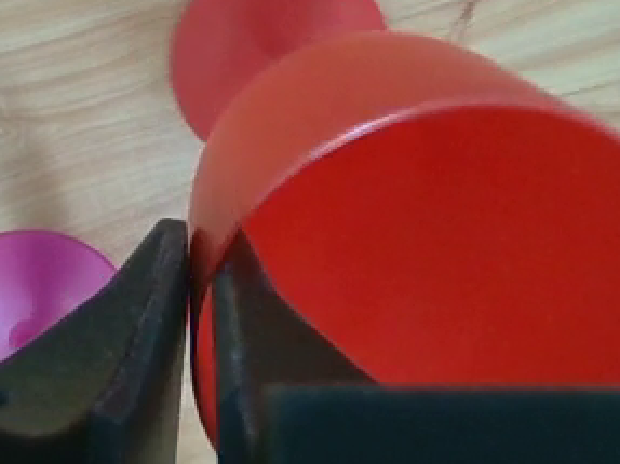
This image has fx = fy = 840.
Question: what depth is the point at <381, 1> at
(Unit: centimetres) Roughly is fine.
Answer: ~28 centimetres

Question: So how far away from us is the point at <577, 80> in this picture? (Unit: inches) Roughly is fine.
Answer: ~12 inches

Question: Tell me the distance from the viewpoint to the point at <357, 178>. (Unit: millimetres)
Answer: ~177 millimetres

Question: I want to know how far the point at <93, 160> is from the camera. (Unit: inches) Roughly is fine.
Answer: ~11 inches

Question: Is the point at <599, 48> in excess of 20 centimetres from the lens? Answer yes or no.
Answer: yes

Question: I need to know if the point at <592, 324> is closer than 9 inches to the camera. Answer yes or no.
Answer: yes

